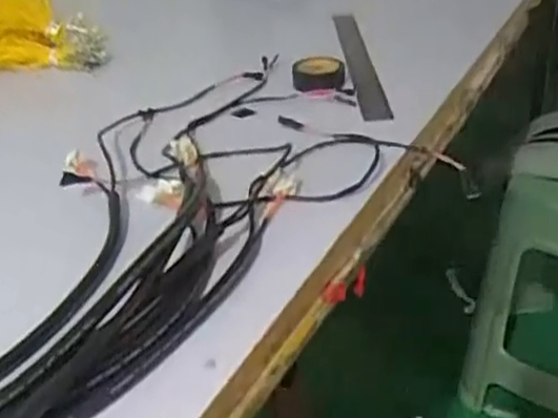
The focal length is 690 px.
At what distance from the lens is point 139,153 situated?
0.527 meters

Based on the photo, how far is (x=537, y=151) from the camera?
3.613 feet

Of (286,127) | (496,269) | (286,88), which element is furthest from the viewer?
(496,269)

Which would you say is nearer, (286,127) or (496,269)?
(286,127)

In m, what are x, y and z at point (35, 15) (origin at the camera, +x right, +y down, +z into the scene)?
(-0.257, -0.205, 0.732)

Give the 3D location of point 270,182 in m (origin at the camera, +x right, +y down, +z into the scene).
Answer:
(-0.005, -0.018, 0.451)

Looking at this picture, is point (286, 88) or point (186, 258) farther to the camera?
point (286, 88)

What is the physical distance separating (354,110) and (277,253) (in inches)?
6.94

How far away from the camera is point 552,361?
4.614ft

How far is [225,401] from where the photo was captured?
31.9 cm

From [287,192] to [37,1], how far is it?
0.444m

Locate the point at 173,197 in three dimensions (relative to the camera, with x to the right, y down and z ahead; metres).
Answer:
(-0.068, -0.007, 0.452)

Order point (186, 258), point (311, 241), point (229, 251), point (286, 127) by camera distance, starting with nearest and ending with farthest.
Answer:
point (186, 258) → point (229, 251) → point (311, 241) → point (286, 127)

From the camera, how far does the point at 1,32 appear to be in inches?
28.36

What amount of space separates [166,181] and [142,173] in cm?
3.3

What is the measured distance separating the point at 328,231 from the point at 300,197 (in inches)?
1.43

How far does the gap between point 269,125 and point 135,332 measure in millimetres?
251

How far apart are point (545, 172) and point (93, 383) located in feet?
3.047

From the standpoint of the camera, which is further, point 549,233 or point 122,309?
point 549,233

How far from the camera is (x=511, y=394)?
1219 mm

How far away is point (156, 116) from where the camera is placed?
1.883 ft

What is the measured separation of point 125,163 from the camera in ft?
1.666

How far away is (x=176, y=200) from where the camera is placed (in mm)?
451
